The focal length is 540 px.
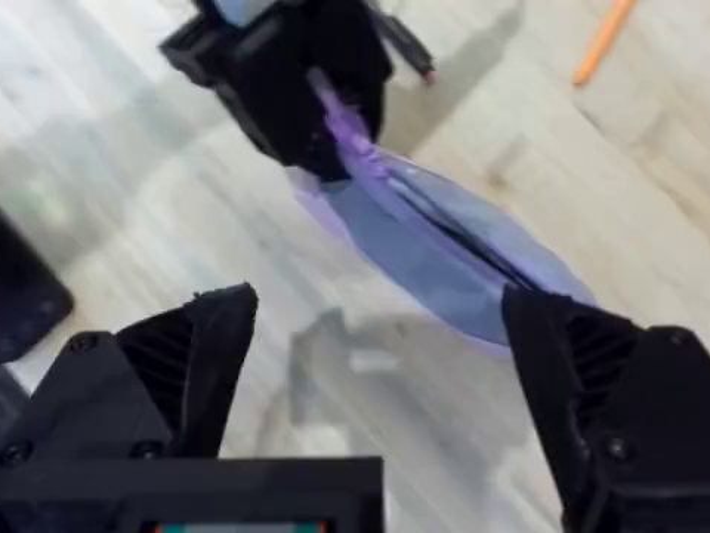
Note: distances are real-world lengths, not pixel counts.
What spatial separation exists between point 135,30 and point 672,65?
0.414m

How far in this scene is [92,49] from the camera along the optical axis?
430mm

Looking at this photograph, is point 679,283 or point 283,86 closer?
point 283,86

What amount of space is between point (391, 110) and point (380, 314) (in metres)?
0.155

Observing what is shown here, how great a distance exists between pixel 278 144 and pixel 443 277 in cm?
13.1

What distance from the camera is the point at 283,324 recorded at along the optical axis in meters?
0.408

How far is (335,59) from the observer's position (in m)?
0.284

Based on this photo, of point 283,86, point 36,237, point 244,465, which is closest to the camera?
point 244,465

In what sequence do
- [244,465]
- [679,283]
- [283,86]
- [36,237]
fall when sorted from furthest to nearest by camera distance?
[36,237]
[679,283]
[283,86]
[244,465]

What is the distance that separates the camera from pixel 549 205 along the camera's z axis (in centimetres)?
39.9

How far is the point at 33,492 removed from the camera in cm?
10.3

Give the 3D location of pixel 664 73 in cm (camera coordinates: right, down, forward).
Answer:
(23.4, -14.6, 39.8)

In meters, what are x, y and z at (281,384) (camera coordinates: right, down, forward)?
(-0.054, 0.087, 0.405)

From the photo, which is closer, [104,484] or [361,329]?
[104,484]

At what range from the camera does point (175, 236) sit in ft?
1.368

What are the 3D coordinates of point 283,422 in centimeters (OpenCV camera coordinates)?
(-5.3, 11.5, 40.3)

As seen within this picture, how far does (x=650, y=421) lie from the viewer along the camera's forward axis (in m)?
0.117

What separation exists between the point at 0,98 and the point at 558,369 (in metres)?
0.469

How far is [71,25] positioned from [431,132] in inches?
11.65

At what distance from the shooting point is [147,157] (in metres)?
0.422

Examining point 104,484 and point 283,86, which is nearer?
point 104,484

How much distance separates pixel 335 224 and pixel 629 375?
0.915ft

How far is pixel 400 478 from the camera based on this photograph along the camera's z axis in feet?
1.298
